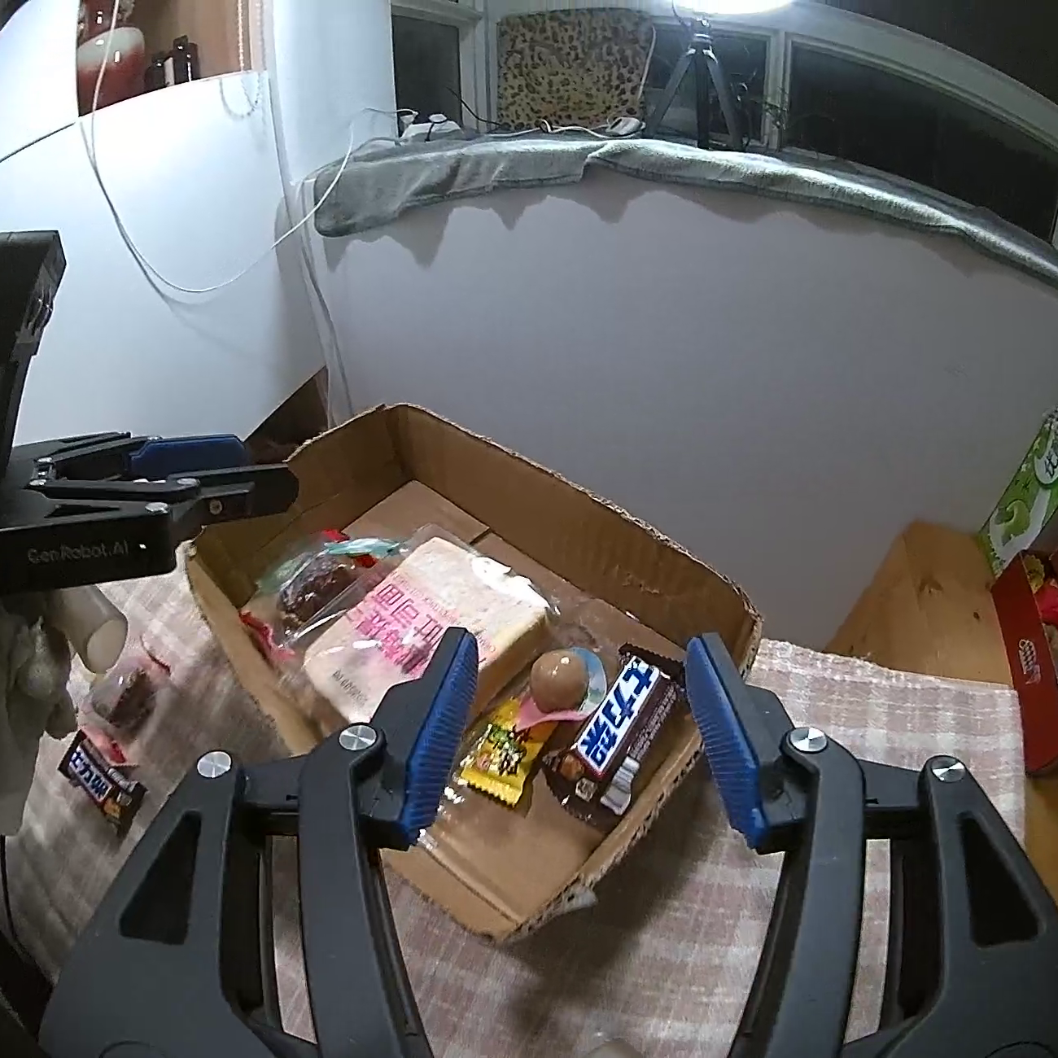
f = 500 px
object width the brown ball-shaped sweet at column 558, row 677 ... 25mm
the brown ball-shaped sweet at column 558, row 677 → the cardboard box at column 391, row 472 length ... 191mm
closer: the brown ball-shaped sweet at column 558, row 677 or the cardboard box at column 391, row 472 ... the brown ball-shaped sweet
